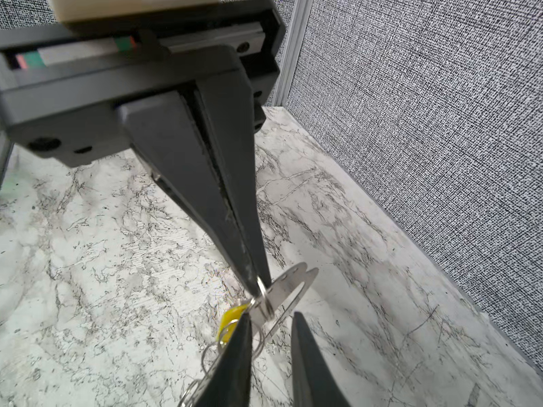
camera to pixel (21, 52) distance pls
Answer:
The camera is 0.063 m from pixel (21, 52).
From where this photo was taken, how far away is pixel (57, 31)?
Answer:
Around 0.065 m.
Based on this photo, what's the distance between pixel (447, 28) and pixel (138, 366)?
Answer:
It comes to 0.711 m.
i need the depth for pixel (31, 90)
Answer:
Approximately 0.060 m.
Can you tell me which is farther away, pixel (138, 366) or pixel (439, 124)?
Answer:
pixel (439, 124)
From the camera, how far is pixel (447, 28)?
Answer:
Its depth is about 0.423 m.
